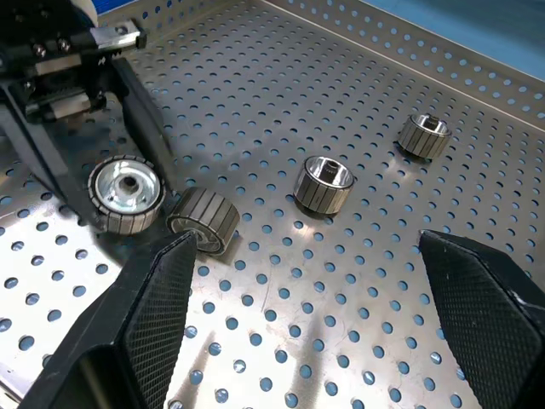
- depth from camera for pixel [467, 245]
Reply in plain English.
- The estimated depth of pixel [467, 245] from the camera is 8.0 cm.
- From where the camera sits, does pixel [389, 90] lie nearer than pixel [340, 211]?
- No.
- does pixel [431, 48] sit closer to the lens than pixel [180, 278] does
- No.
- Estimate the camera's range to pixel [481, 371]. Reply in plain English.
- The distance from the camera to pixel [481, 371] is 7.1 cm.
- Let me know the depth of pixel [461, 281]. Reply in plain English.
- Along the camera's viewing axis, pixel [461, 281] is 7.9 cm out.
